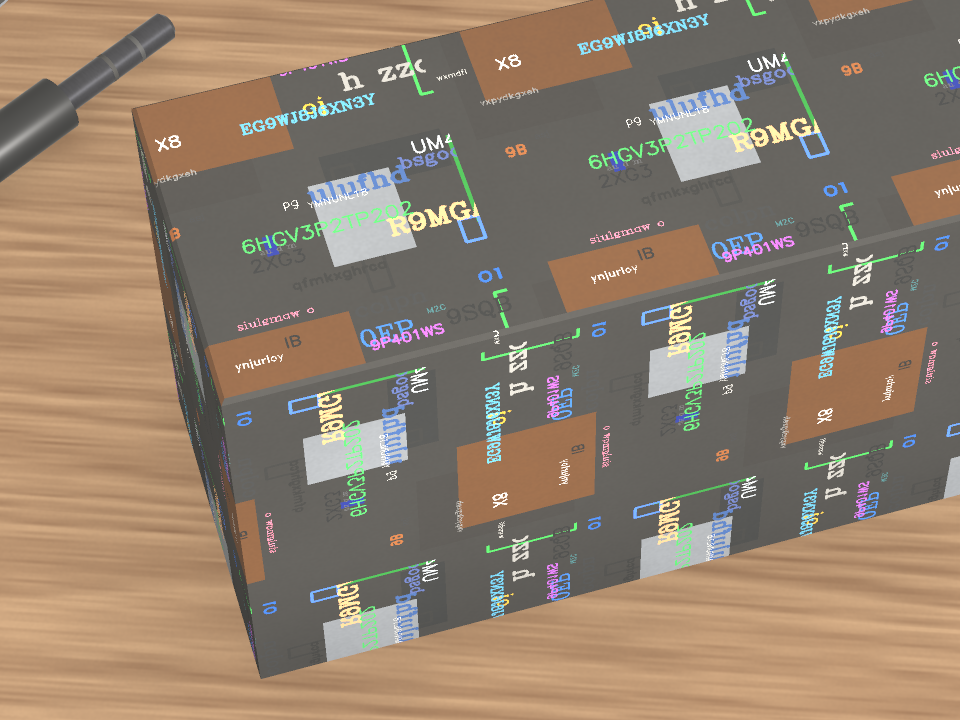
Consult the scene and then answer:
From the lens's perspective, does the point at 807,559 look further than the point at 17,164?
No

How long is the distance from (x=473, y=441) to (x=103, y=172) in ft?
0.480

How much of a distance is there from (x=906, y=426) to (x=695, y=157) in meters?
0.075

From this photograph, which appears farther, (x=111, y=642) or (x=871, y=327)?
(x=111, y=642)

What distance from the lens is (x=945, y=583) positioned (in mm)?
618

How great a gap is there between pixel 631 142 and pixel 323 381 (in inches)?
2.78

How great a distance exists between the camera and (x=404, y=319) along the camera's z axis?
1.780 feet

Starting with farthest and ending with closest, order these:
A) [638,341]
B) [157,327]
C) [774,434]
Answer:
[157,327] → [774,434] → [638,341]

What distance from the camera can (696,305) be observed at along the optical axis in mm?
551

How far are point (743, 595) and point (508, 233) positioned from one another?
103 millimetres

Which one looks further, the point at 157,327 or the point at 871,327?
the point at 157,327

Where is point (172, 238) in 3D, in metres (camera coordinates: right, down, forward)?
(-0.052, -0.020, 0.553)

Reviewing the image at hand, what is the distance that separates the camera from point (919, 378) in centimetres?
59.0

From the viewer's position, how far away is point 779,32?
0.576m

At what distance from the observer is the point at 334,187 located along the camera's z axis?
0.558m

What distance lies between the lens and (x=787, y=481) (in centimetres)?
60.6

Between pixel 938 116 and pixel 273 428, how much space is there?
126 millimetres

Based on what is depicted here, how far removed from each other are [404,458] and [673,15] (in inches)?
3.62

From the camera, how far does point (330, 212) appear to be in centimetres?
55.5

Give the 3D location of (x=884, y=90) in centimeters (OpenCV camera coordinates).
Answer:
(7.0, -4.7, 56.9)

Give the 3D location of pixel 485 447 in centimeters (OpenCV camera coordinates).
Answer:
(0.1, 1.5, 56.7)

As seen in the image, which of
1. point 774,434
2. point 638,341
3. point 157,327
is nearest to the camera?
point 638,341

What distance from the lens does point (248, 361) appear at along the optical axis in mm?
538
